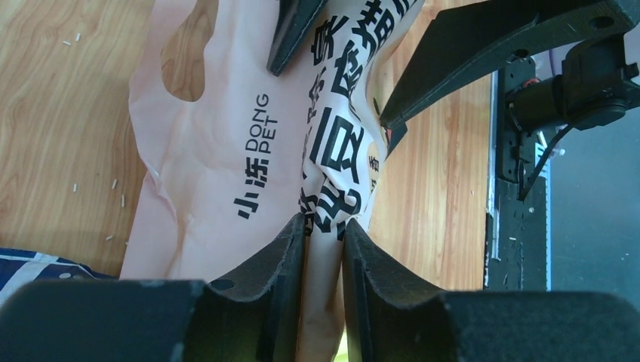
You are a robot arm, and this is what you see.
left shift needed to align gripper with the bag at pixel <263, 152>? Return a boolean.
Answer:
true
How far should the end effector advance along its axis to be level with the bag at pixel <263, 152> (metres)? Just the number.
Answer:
0.036
